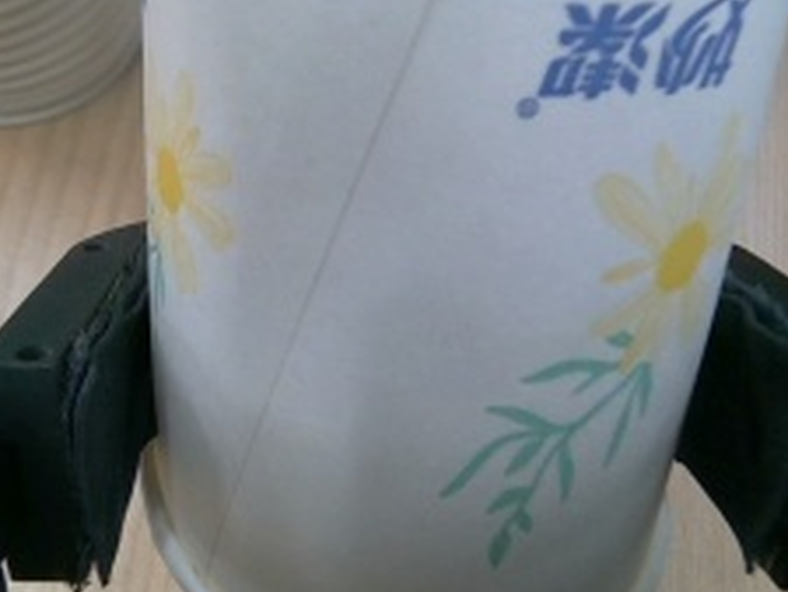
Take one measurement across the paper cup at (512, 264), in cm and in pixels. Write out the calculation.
Actual span ≈ 5.3 cm
Opposite edges: (152, 264), (723, 264)
Span in pixels = 723 - 152 = 571 px
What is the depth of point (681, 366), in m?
0.07
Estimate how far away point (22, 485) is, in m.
0.07
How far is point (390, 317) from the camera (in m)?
0.06
